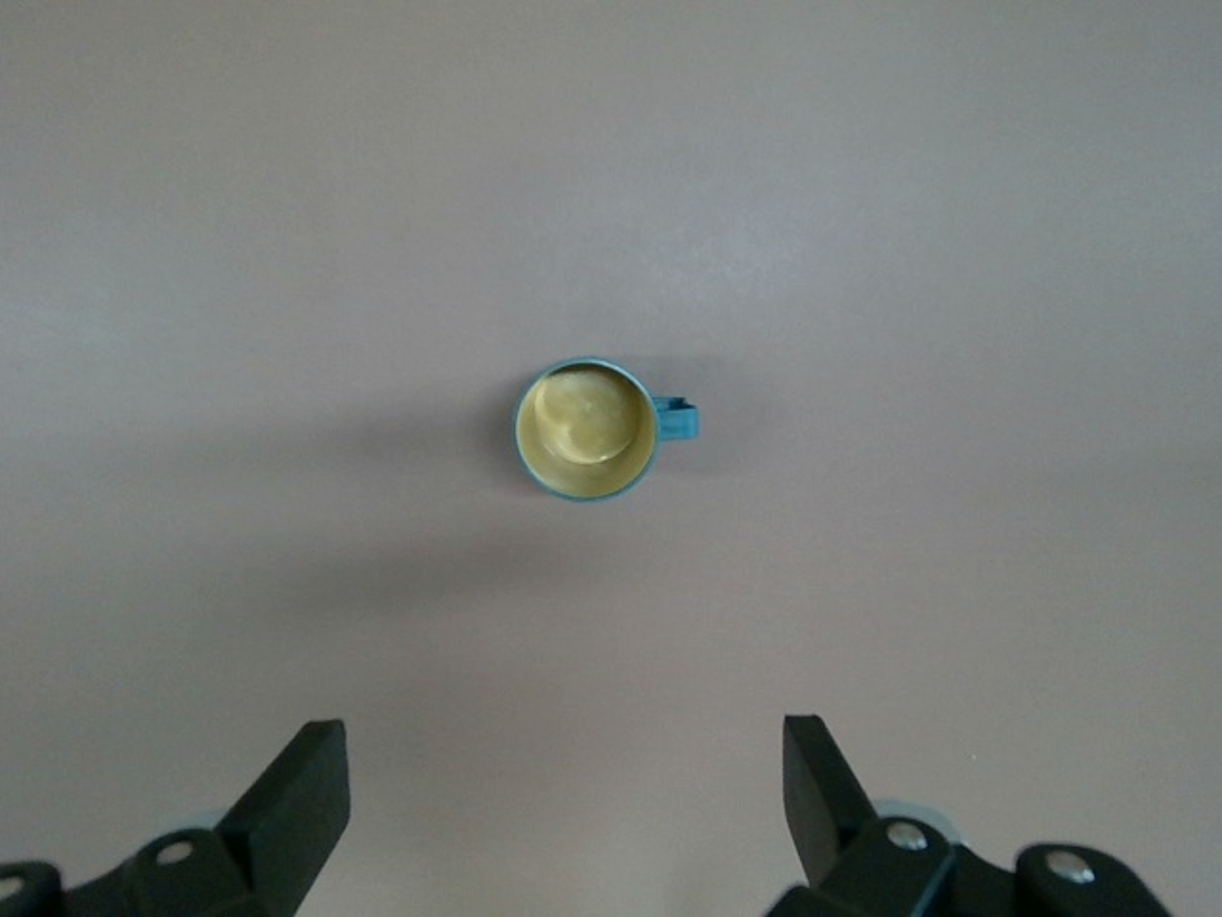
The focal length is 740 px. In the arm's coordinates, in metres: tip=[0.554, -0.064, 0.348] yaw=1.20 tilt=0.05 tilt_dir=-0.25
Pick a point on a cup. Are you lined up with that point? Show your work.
Cup: pixel (592, 425)
Where the gripper would land: (591, 462)
Offset right in the picture ≈ 0.001 m
Offset up in the picture ≈ 0.025 m
Picture right, in the arm's axes = (cos(yaw), sin(yaw)) = (cos(1.20), sin(1.20)) = (0.362, 0.932)
Picture up, in the arm's axes = (-sin(yaw), cos(yaw)) = (-0.932, 0.362)
Move = offset right × picture right + offset up × picture up = 0.001 × (0.362, 0.932) + 0.025 × (-0.932, 0.362) = (-0.023, 0.010) m
Target = tip + move = (0.554, -0.064) + (-0.023, 0.010) = (0.531, -0.054) m
Distance to move = √((-0.023)² + 0.010²) = 0.025 m
Lined up (within 0.02 m)? 0.025 ≥ 0.02, so no
